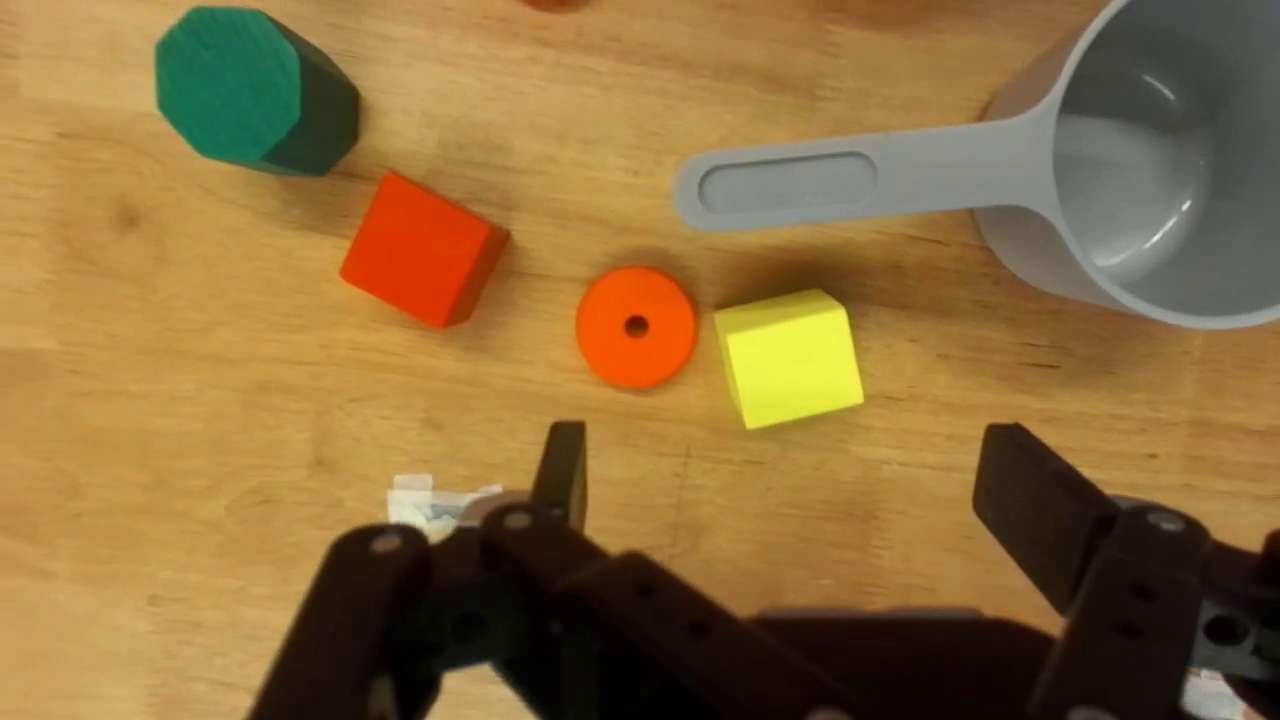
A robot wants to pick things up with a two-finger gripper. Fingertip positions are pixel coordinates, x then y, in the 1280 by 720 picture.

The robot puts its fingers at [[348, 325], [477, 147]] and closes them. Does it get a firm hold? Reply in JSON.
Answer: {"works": true}

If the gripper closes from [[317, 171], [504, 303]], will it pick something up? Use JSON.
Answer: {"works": false, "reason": "blocked"}

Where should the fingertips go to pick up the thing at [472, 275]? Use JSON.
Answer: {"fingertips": [[353, 210], [519, 295]]}

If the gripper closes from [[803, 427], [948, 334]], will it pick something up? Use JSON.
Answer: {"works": false, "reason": "finger_hits_object"}

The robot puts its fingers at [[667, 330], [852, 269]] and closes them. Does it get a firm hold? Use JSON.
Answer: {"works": false, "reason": "blocked"}

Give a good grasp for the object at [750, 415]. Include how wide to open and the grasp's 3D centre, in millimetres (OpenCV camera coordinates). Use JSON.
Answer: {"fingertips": [[689, 372], [868, 330]], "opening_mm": 56, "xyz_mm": [41, -4, 224]}

